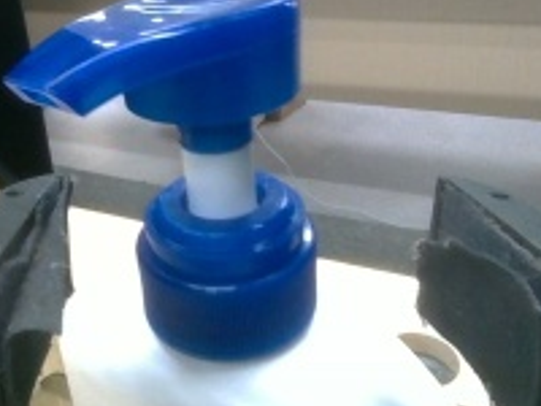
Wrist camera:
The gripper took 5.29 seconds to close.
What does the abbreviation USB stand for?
Universal Serial Bus

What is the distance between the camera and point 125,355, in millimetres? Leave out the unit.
123

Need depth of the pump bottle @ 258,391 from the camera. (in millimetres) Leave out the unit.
113

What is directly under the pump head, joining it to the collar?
A short white stem is under the pump head, joining it to the collar.

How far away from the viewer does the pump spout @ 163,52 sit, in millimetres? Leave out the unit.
82

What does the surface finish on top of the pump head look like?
glossy with white highlights

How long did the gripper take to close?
The gripper took 5.29 seconds to close.

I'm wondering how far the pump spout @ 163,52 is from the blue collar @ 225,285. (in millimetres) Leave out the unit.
45

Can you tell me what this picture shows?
A blue pump dispenser top with a white stem stands above a bright white surface, with a dark gripper finger on either side.

